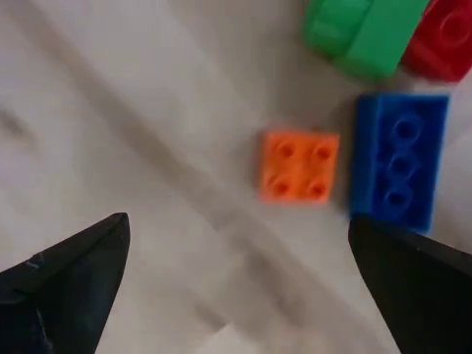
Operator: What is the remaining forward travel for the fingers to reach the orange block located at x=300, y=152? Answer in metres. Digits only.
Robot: 0.04
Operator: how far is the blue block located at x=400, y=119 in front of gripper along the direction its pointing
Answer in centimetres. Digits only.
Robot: 4
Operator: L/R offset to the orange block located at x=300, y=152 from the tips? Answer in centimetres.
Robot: right 3
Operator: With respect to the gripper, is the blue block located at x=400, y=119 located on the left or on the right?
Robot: right
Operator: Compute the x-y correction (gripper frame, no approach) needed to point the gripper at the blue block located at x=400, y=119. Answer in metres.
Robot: right 0.07, up 0.03
